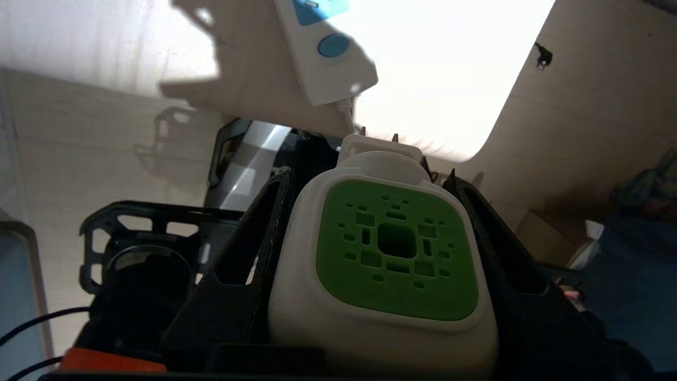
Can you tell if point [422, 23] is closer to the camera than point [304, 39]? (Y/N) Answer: N
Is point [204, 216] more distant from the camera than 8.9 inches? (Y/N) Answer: Y
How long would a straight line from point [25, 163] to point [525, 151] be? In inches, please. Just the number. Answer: 58.8
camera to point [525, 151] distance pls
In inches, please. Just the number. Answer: 45.1
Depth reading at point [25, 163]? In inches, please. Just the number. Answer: 36.8
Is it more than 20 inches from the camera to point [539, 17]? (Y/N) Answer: N
